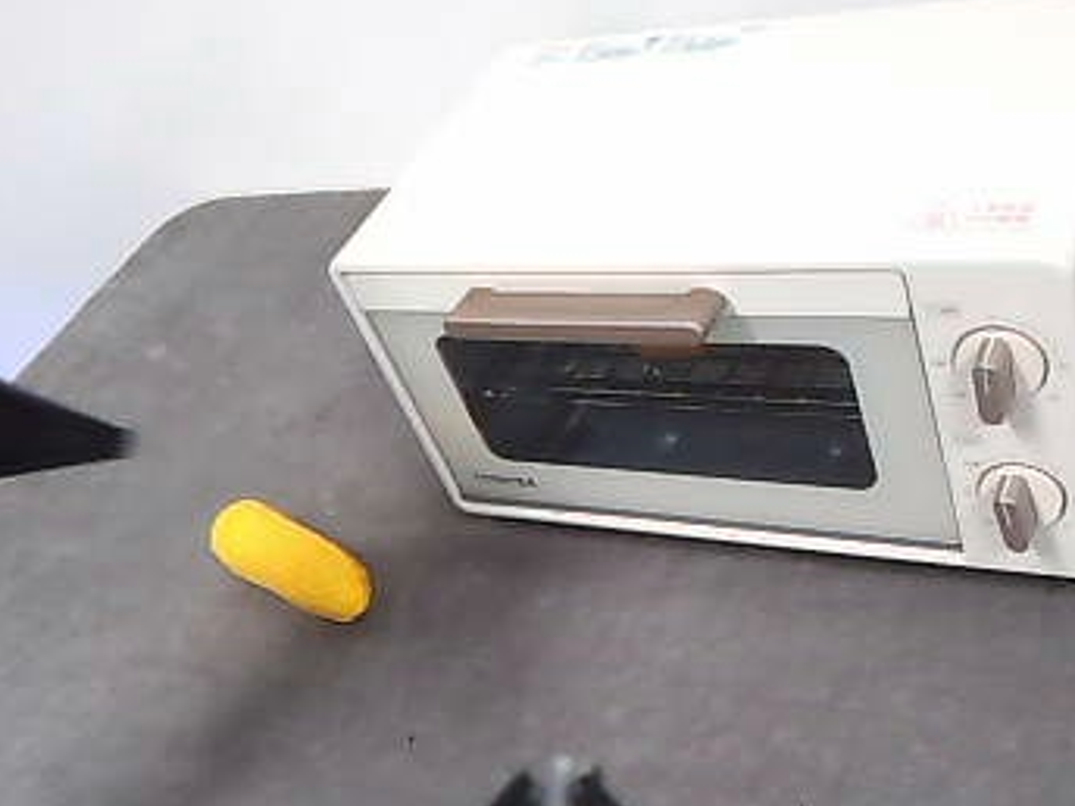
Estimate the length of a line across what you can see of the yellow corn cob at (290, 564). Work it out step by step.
Physical span ≈ 4.5 cm
Endpoints: (275, 595), (311, 526)
Span in pixels = √((311 − 275)² + (595 − 526)²) = 78 px
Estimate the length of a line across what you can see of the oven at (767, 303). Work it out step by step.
Physical span ≈ 26.7 cm
Endpoints: (742, 27), (790, 547)
Span in pixels = √((790 − 742)² + (547 − 27)²) = 522 px
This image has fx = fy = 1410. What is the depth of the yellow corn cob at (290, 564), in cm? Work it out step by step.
Distance = focal length × physical span ÷ span in pixels = 1410 × 4.5 ÷ 78 = 81.3 cm
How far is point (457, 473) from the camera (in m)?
0.802
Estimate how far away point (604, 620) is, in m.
0.750
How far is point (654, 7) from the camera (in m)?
0.959
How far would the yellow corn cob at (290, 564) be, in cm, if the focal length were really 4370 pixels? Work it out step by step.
Distance = focal length × physical span ÷ span in pixels = 4370 × 4.5 ÷ 78 = 252.1 cm
